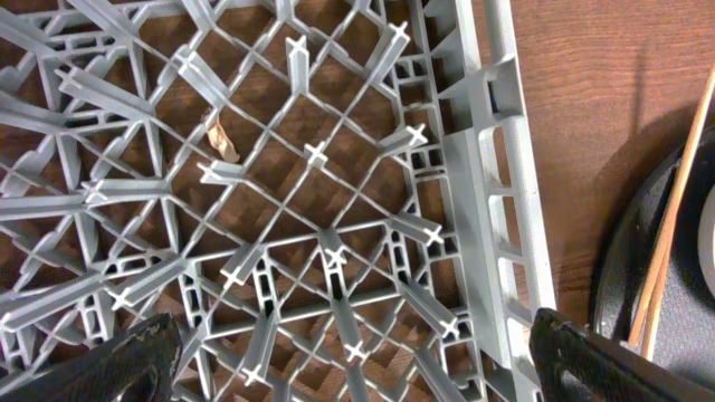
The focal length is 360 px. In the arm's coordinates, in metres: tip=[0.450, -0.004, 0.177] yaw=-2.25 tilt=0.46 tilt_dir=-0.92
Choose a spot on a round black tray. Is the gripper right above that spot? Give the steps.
Round black tray: pixel (684, 355)
Spot straight below the gripper: (331, 254)
Error right in the picture ≈ 0.320 m
Error up in the picture ≈ -0.103 m
Picture right, in the arm's axes = (cos(yaw), sin(yaw)) = (cos(-2.25), sin(-2.25)) = (-0.628, -0.778)
Picture up, in the arm's axes = (-sin(yaw), cos(yaw)) = (0.778, -0.628)
Move = error right · picture right + error up · picture up = 0.320 · (-0.628, -0.778) + (-0.103) · (0.778, -0.628) = (-0.281, -0.184) m
Goal = tip + move = (0.450, -0.004) + (-0.281, -0.184) = (0.169, -0.188) m
Length of the move = √((-0.281)² + (-0.184)²) = 0.336 m
Lined up (within 0.02 m)? 0.336 ≥ 0.02, so no
